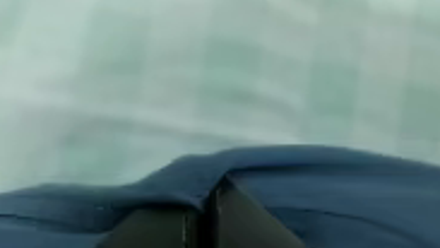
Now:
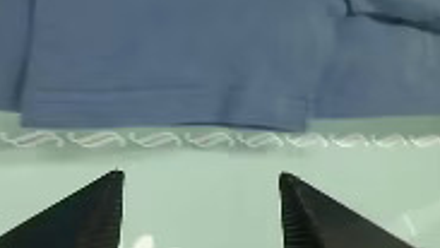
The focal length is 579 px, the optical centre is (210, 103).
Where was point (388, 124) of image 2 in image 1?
out of view
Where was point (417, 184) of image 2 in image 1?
out of view
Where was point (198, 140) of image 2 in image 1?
out of view
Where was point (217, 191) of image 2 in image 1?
out of view
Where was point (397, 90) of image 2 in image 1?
out of view
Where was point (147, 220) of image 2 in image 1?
out of view
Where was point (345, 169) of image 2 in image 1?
out of view
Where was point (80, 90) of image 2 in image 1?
out of view
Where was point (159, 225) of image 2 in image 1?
out of view
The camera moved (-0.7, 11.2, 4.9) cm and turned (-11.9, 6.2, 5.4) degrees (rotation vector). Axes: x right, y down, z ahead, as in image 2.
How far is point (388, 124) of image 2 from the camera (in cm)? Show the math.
Match in image 1: out of view, so can't triangulate
Depth by eye ≈ 41.1 cm
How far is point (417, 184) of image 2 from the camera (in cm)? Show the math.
Match in image 1: out of view, so can't triangulate
Depth by eye ≈ 42.5 cm
